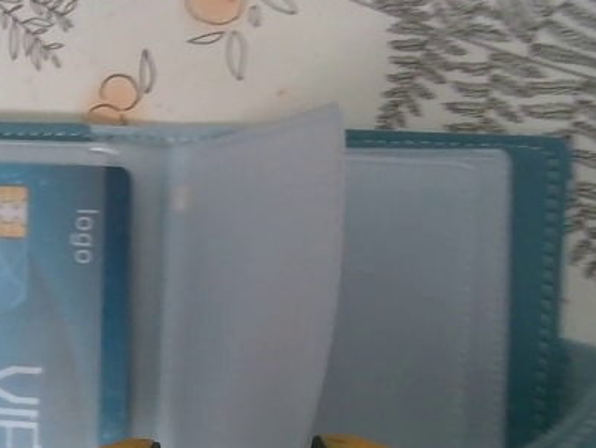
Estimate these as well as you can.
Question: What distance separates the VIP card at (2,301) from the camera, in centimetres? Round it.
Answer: 12 centimetres

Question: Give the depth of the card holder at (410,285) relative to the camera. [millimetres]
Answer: 125 millimetres

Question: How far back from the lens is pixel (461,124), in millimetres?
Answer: 131 millimetres

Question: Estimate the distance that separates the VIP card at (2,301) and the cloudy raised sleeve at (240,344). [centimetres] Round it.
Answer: 5 centimetres

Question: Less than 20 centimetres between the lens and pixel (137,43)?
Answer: yes

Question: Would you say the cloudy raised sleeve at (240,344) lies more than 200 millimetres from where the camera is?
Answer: no

